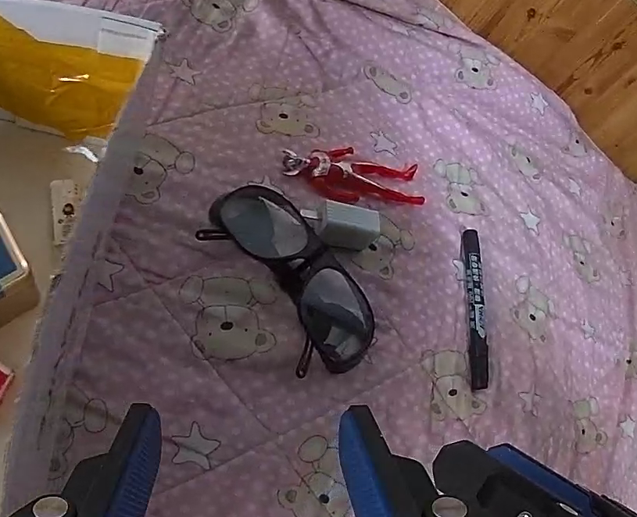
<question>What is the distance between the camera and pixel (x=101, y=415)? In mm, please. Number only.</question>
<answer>241</answer>
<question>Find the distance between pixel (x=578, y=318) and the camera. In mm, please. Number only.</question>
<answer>442</answer>
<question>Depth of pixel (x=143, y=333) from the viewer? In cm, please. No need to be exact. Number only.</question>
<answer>27</answer>
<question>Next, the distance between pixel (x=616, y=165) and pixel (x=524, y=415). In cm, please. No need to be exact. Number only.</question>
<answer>46</answer>
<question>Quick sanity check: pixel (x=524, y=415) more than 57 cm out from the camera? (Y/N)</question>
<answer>N</answer>
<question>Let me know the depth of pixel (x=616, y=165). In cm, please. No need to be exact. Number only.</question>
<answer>62</answer>
